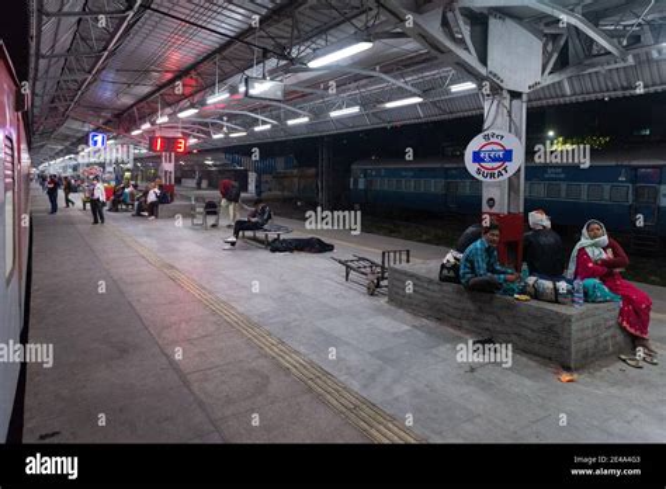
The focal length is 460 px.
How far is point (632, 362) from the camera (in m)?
5.330
